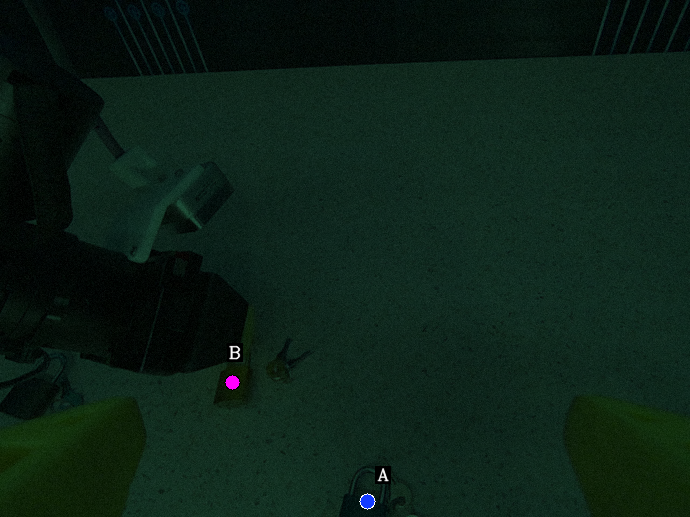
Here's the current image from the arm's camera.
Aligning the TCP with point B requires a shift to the left.
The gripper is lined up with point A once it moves 0.010 meters to the right and 0.147 meters down.
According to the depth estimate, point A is 0.230 meters from the camera.
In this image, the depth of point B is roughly 0.284 meters.
